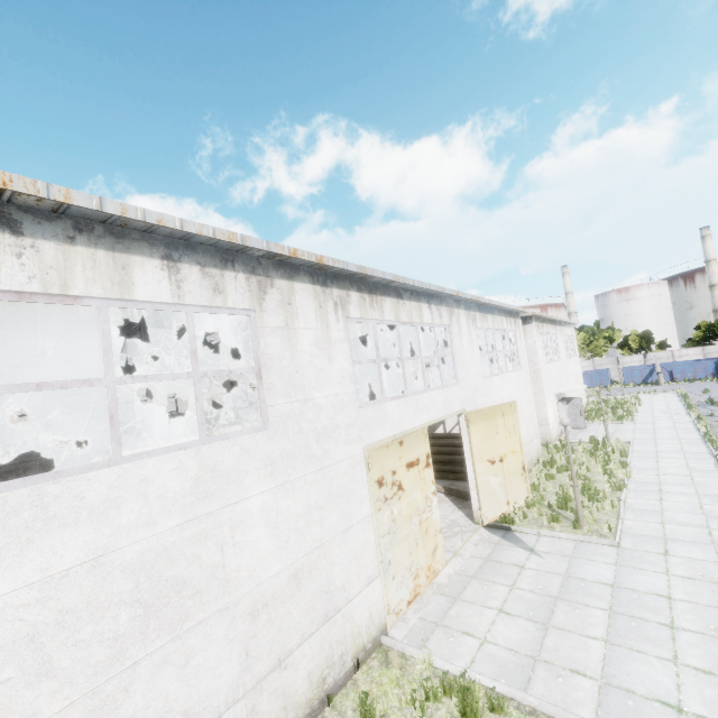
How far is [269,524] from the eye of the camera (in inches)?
232

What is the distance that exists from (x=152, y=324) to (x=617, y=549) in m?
16.9

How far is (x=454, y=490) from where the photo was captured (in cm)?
1509

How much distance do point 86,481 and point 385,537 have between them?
6026 mm

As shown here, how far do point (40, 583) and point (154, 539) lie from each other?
1.10 metres

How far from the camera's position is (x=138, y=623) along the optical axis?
14.1ft

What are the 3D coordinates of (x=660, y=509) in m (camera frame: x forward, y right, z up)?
(11.77, 9.87, -4.95)

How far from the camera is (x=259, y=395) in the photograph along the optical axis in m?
6.15

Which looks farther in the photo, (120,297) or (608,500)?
(608,500)

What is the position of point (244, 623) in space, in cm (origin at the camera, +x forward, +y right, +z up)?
(532, -170, -392)

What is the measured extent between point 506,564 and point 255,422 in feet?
60.8

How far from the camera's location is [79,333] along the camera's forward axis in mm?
13141

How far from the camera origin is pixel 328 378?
292 inches

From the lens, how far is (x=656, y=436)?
20562 millimetres

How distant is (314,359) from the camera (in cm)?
720

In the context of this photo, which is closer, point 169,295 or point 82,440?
point 169,295

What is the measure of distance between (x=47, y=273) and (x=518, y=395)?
17.9m

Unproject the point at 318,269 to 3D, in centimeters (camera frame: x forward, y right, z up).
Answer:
(765, -87, 190)

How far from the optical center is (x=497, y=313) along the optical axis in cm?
1678

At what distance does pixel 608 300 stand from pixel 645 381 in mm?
40913

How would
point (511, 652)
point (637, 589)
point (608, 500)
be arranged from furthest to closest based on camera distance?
point (608, 500) → point (637, 589) → point (511, 652)

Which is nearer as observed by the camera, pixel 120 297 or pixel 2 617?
pixel 2 617

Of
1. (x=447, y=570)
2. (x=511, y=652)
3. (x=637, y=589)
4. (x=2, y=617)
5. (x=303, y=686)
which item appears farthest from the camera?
(x=447, y=570)
